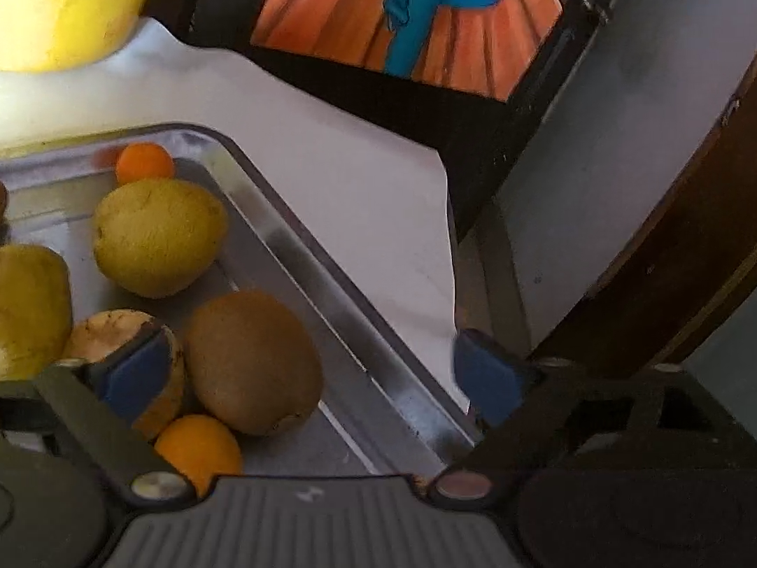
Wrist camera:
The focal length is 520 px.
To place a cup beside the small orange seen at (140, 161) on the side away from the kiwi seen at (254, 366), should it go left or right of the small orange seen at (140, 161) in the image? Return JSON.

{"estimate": "left"}

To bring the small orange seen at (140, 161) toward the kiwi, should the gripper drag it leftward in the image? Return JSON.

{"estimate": "no"}

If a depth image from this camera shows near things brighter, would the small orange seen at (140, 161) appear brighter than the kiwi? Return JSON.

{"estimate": "no"}

